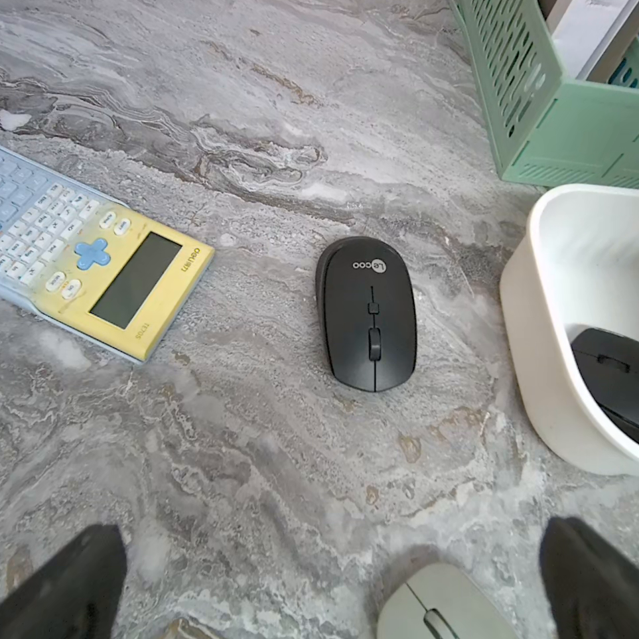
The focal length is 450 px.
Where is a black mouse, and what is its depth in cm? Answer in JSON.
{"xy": [363, 278], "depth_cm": 26.5}
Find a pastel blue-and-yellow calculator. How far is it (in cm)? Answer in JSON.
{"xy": [14, 225], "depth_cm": 25.9}
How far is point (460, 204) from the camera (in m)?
0.348
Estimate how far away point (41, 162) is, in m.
0.304
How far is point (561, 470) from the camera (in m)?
0.259
